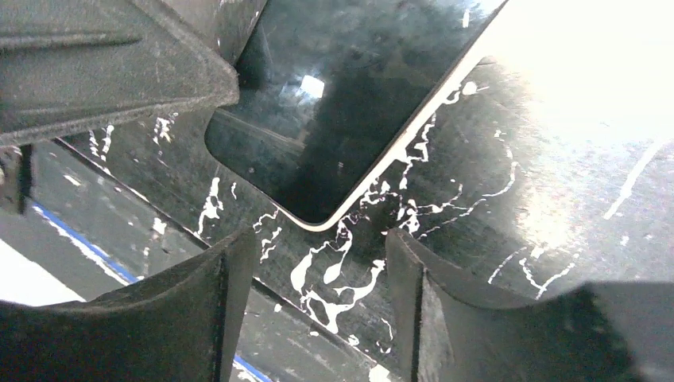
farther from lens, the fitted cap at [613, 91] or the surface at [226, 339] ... not in frame
sensor-to-surface at [286, 190] distance ... 6.8 inches
range to the phone at [334, 103] ... 6.0 inches
the surface at [145, 360] distance from viewpoint ... 2.5 inches
